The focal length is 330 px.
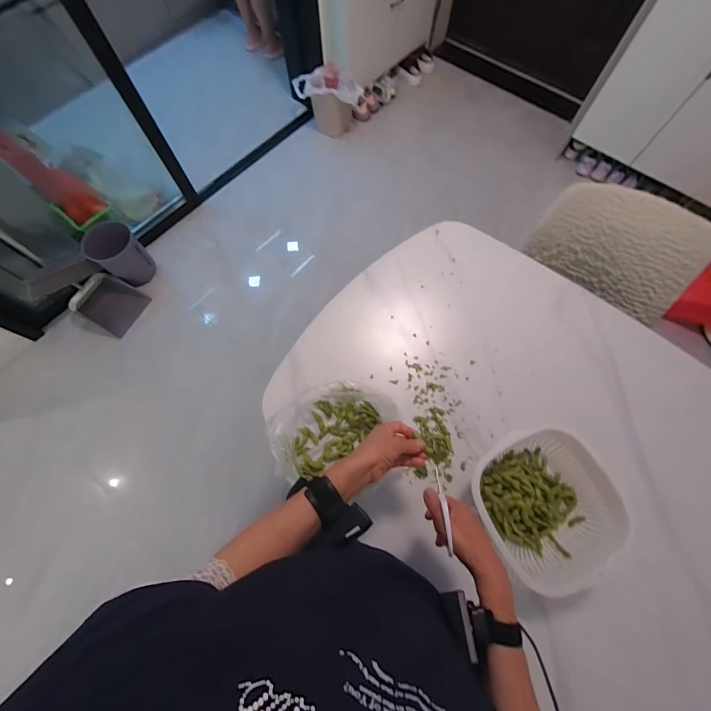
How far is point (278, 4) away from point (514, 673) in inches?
101.19

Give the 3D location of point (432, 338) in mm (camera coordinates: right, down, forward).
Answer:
(178, -39, 766)

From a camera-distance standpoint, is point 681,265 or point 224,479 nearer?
point 681,265

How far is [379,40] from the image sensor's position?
1789 mm

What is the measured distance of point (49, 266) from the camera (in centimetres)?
133.8

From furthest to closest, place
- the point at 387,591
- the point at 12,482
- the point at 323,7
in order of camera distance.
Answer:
the point at 323,7, the point at 12,482, the point at 387,591

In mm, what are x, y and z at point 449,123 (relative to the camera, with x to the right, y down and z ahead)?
(585, -1443, 2052)

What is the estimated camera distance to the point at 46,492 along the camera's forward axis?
1343 millimetres

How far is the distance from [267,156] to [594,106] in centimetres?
173.4

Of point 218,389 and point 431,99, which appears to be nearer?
point 218,389

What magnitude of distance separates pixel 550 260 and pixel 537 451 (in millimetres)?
560

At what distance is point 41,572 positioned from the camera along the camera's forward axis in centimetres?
131.7

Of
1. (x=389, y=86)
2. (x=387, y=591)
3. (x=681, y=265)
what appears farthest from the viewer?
(x=389, y=86)

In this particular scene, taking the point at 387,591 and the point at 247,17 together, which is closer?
the point at 387,591

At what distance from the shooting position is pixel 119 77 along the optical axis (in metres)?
1.197

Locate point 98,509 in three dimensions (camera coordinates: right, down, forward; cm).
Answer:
(-100.5, 60.1, 129.0)

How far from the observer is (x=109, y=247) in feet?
4.797

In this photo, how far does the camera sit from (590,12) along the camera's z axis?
1717mm

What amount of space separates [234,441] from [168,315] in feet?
2.171

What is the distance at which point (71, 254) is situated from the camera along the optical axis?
1.426m

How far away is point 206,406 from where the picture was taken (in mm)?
1466

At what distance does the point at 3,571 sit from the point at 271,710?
181.4 centimetres

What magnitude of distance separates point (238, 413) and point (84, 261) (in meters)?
0.947
